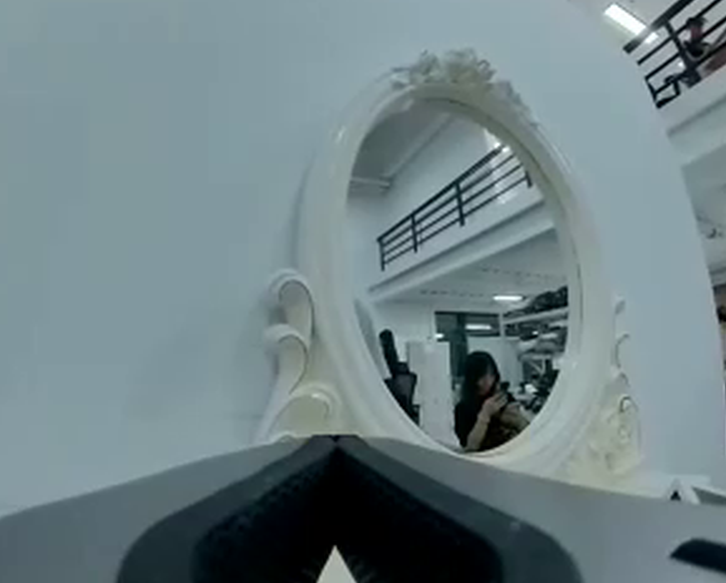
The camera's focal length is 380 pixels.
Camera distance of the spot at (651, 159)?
About 0.927 m.
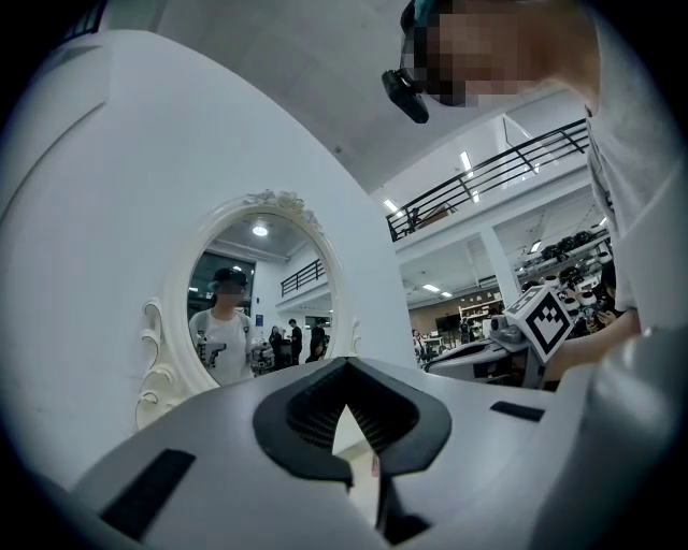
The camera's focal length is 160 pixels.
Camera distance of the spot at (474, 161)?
About 3.086 m.
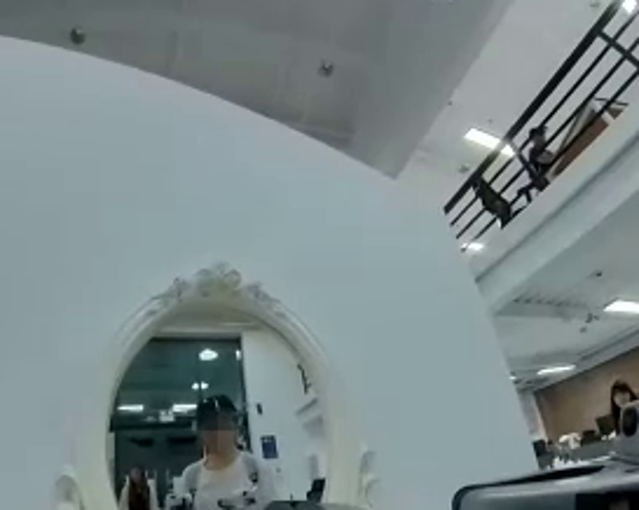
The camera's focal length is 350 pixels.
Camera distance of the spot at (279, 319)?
About 0.778 m.
